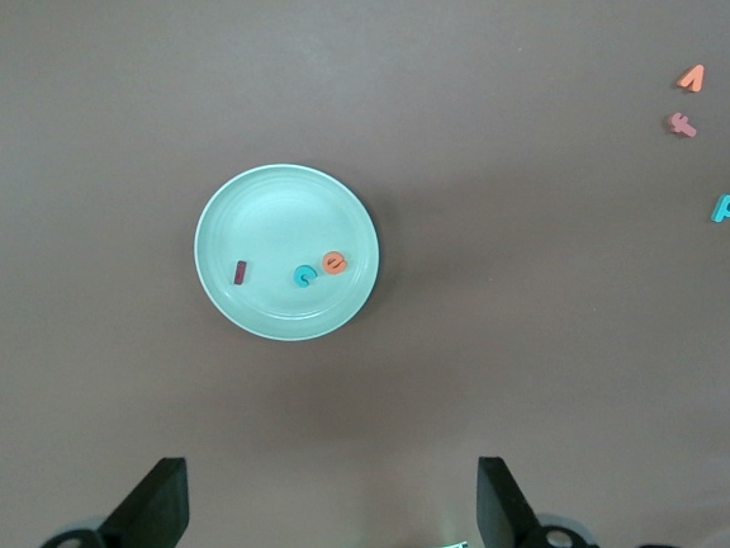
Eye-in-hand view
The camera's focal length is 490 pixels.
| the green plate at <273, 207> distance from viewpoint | 20.9 inches. |
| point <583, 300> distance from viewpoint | 22.8 inches. |
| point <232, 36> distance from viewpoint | 19.1 inches. |
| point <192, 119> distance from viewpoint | 20.0 inches. |
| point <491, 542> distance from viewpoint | 5.2 inches. |
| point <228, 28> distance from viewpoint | 19.0 inches. |
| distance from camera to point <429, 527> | 26.7 inches. |
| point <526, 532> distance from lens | 4.4 inches. |
